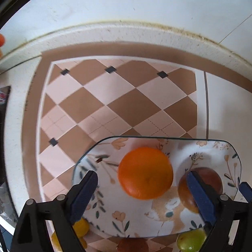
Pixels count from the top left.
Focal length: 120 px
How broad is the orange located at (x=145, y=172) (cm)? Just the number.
5.9
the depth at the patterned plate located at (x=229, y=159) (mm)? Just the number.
173
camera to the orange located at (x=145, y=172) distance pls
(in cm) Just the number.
12.0
